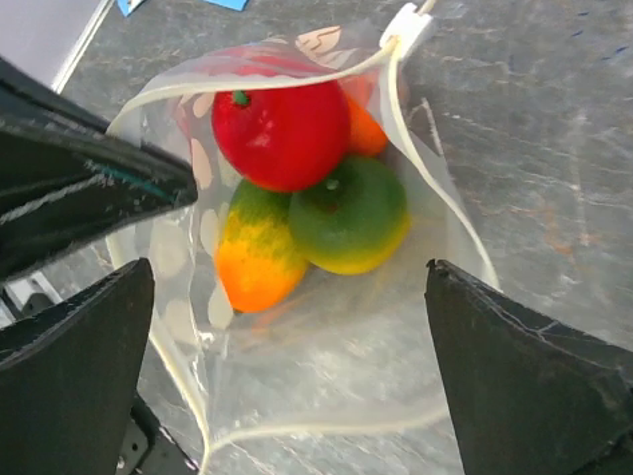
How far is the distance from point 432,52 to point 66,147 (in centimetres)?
29.2

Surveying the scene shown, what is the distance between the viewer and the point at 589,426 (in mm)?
70

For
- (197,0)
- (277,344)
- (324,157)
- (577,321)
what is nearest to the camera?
(324,157)

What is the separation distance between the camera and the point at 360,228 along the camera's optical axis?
30.3cm

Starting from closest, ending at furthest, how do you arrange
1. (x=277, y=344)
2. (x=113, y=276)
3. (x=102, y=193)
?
1. (x=113, y=276)
2. (x=102, y=193)
3. (x=277, y=344)

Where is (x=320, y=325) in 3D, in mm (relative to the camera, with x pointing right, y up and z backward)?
(2, -64, -387)

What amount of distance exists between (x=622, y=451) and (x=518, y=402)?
1.10 inches

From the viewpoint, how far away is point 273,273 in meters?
0.346

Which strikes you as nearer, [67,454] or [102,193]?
[67,454]

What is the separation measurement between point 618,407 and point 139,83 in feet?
1.643

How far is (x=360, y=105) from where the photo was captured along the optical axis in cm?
31.0

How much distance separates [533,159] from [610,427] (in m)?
0.303

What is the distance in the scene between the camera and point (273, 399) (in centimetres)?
39.7

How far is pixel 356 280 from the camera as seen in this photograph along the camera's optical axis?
38.0 centimetres

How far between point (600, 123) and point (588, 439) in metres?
0.308

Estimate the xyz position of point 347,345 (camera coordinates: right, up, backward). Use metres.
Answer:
(0.021, -0.077, -0.377)

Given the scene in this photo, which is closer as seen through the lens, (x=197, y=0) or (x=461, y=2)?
(x=461, y=2)

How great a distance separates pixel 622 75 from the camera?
12.73 inches

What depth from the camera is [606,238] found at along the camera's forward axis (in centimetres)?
31.9

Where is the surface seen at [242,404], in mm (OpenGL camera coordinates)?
(-57, -128, -407)

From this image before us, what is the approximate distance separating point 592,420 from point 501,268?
285 millimetres

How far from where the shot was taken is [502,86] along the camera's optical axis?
0.352m

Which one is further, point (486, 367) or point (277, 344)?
point (277, 344)
